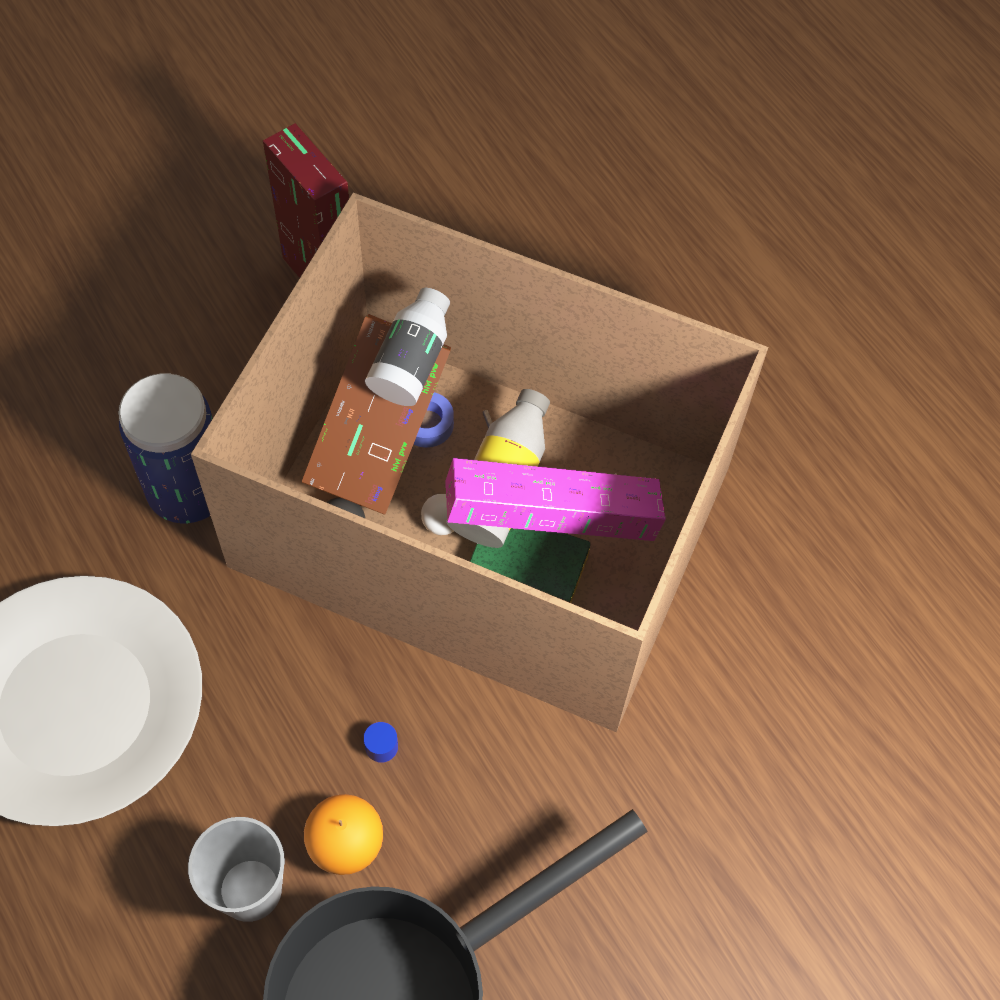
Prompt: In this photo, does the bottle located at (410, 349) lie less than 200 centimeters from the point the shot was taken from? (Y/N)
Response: Y.

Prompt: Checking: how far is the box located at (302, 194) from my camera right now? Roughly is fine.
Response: 143 centimeters.

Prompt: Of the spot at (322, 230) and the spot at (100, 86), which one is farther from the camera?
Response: The spot at (100, 86).

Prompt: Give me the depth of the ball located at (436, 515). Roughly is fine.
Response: 142 centimeters.

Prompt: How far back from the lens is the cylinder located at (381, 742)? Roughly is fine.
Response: 134 centimeters.

